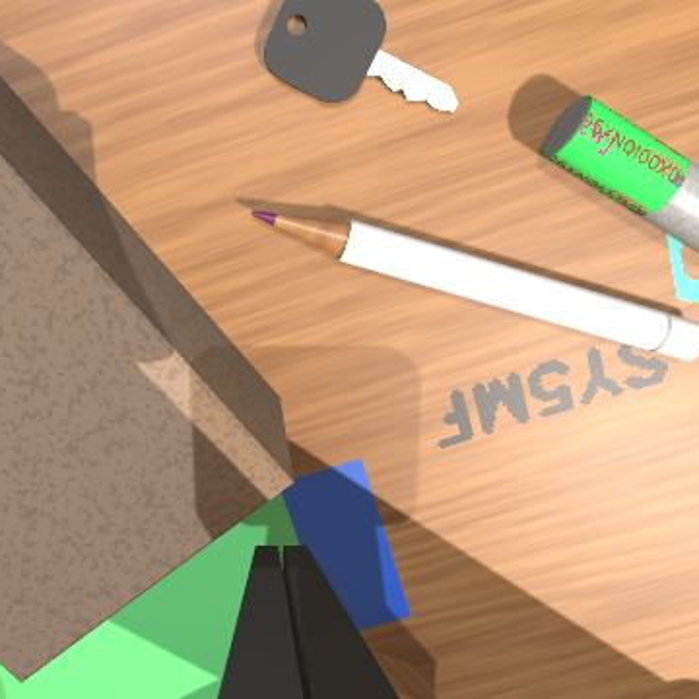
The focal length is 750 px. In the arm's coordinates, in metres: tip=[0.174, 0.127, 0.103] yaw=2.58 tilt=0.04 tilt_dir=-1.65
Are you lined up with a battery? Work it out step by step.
Battery: at (659, 185)
Spot straight below the gripper: (267, 449)
Offset right in the image ≈ 0.079 m
Offset up in the image ≈ 0.065 m
Image right, in the arm's axes = (cos(yaw), sin(yaw)) = (cos(2.58), sin(2.58)) = (-0.846, 0.533)
Image up, in the arm's axes = (-sin(yaw), cos(yaw)) = (-0.533, -0.846)
Move = offset right × image right + offset up × image up = 0.079 × (-0.846, 0.533) + 0.065 × (-0.533, -0.846) = (-0.101, -0.013) m
Goal = tip + move = (0.174, 0.127) + (-0.101, -0.013) = (0.073, 0.114) m
Length of the move = √((-0.101)² + (-0.013)²) = 0.102 m
Lined up (within 0.02 m)? 0.102 ≥ 0.02, so no
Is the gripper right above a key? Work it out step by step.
Key: at (344, 53)
Spot straight below the gripper: (267, 449)
Offset right in the image ≈ 0.015 m
Offset up in the image ≈ 0.091 m
Image right, in the arm's axes = (cos(yaw), sin(yaw)) = (cos(2.58), sin(2.58)) = (-0.846, 0.533)
Image up, in the arm's axes = (-sin(yaw), cos(yaw)) = (-0.533, -0.846)
Move = offset right × image right + offset up × image up = 0.015 × (-0.846, 0.533) + 0.091 × (-0.533, -0.846) = (-0.061, -0.069) m
Goal = tip + move = (0.174, 0.127) + (-0.061, -0.069) = (0.113, 0.058) m
Length of the move = √((-0.061)² + (-0.069)²) = 0.092 m
Lined up (within 0.02 m)? 0.092 ≥ 0.02, so no
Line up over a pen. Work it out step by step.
Pen: at (498, 284)
Spot straight below the gripper: (267, 449)
Offset right in the image ≈ 0.050 m
Offset up in the image ≈ 0.043 m
Image right, in the arm's axes = (cos(yaw), sin(yaw)) = (cos(2.58), sin(2.58)) = (-0.846, 0.533)
Image up, in the arm's axes = (-sin(yaw), cos(yaw)) = (-0.533, -0.846)
Move = offset right × image right + offset up × image up = 0.050 × (-0.846, 0.533) + 0.043 × (-0.533, -0.846) = (-0.065, -0.010) m
Goal = tip + move = (0.174, 0.127) + (-0.065, -0.010) = (0.109, 0.117) m
Length of the move = √((-0.065)² + (-0.010)²) = 0.066 m
Lined up already (within 0.02 m)? 0.066 ≥ 0.02, so no
